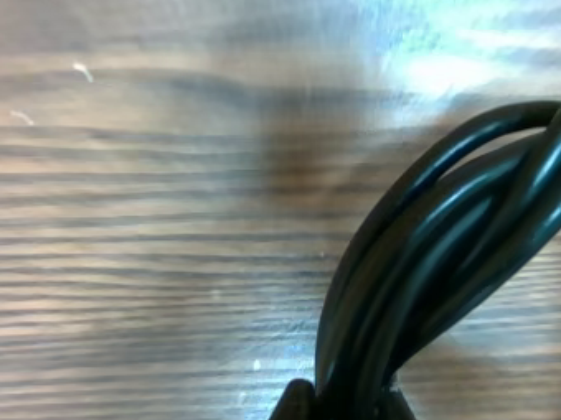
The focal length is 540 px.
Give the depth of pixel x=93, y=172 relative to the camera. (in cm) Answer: Estimated at 14.3 cm.
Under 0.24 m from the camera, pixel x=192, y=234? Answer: Yes
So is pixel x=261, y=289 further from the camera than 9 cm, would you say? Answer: Yes
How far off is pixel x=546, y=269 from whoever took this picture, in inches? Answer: It's roughly 5.3 in from the lens.
